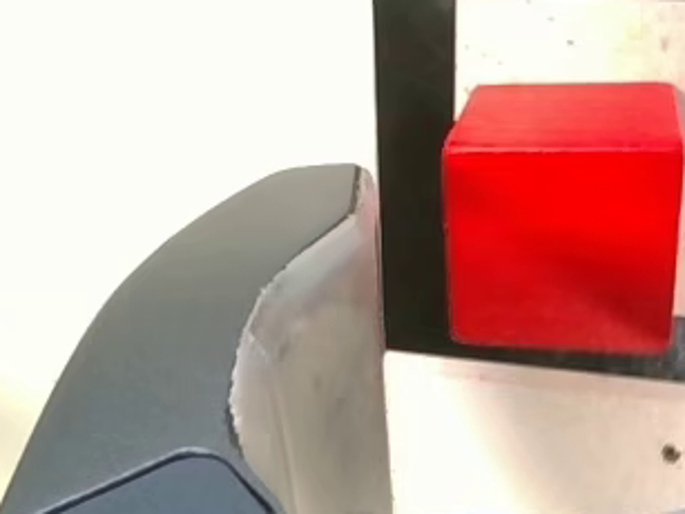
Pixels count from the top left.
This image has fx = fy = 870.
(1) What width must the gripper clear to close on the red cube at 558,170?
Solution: 4.0 cm
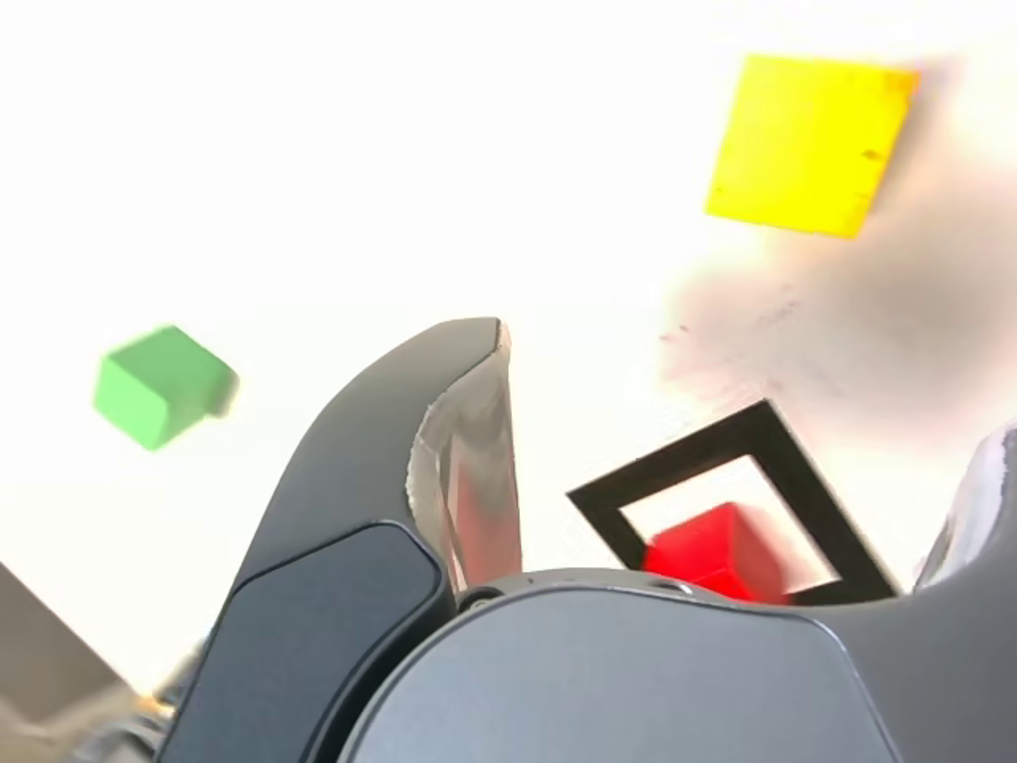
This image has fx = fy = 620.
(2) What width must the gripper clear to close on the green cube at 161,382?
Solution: 5.7 cm
